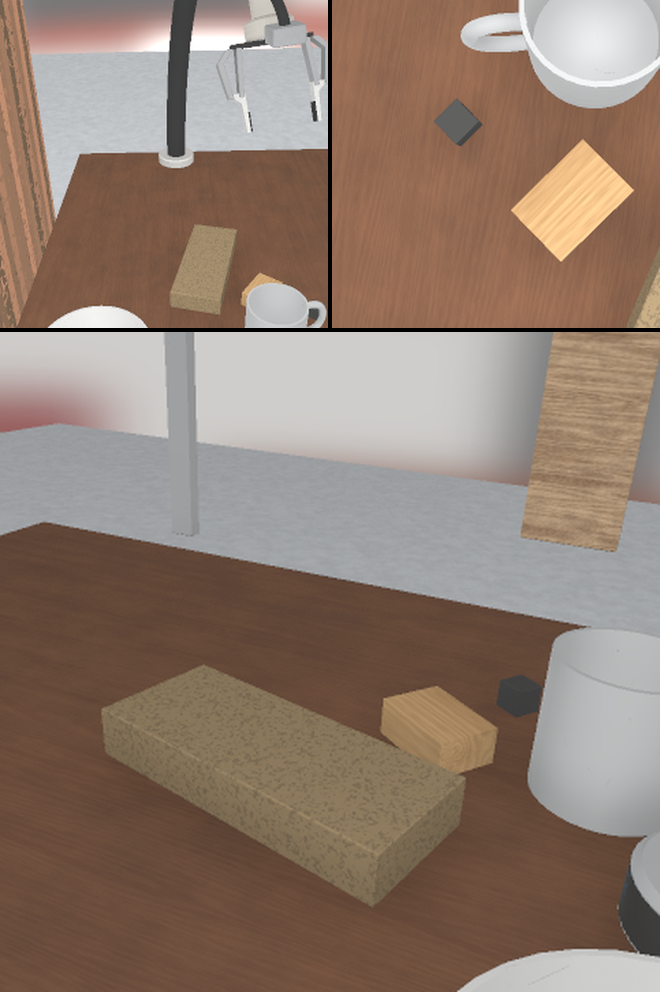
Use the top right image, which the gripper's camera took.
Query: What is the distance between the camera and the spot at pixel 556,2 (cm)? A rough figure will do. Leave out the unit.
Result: 43
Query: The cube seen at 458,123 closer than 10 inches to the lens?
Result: No
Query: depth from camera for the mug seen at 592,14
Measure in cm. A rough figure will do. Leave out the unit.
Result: 42
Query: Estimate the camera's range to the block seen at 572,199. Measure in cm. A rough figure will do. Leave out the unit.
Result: 40
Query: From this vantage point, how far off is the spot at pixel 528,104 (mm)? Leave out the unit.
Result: 429
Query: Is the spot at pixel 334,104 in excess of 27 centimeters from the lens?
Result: Yes
